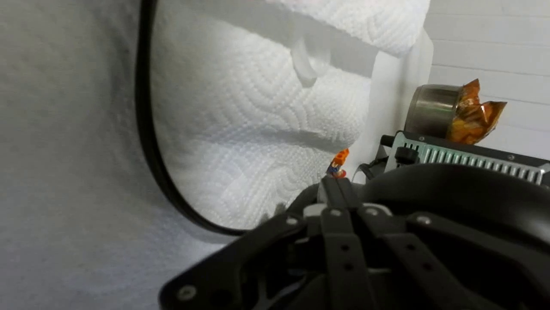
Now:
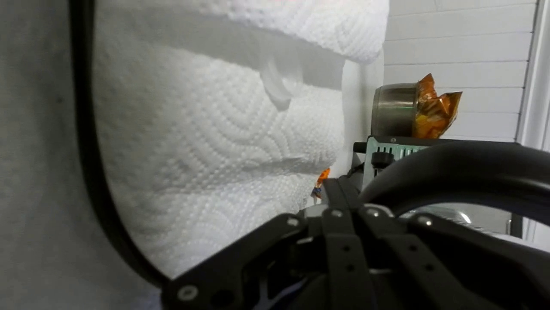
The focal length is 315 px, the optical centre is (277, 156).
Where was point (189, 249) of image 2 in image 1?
[207, 188]
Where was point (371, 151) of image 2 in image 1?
[397, 145]
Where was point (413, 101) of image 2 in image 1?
[453, 105]
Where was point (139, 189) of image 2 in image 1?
[174, 130]
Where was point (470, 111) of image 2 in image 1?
[519, 124]
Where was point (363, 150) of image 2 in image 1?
[390, 144]
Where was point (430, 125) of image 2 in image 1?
[466, 131]
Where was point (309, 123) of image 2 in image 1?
[331, 104]
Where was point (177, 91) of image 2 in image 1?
[215, 56]
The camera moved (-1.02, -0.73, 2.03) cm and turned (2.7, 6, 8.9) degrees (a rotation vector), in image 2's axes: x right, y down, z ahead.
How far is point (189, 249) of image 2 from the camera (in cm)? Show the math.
Same point in image 1: (207, 188)
Lens distortion: small
Corrected for the turn = (207, 188) rotated by (-2.7, -6, -8.9) degrees = (178, 218)
Shift in y = 218 − 249 = -31 px
Pixels from centre = 218 − 156 = 62 px
Depth = (focal length × move down − pixels from centre × move ahead) / shift = (315 × (-0.73) − 62 × 2.03) / (-31) = (-229.95 − 125.86) / (-31) = -355.81 / (-31) = 11.5 cm
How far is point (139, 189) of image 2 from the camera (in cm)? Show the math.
Same point in image 1: (174, 130)
Lens distortion: small
Corrected for the turn = (174, 130) rotated by (-2.7, -6, -8.9) degrees = (135, 164)
Shift in y = 164 − 189 = -25 px
Pixels from centre = 164 − 156 = 8 px
Depth = (focal length × move down − pixels from centre × move ahead) / shift = (315 × (-0.73) − 8 × 2.03) / (-25) = (-229.95 − 16.24) / (-25) = -246.19 / (-25) = 9.8 cm
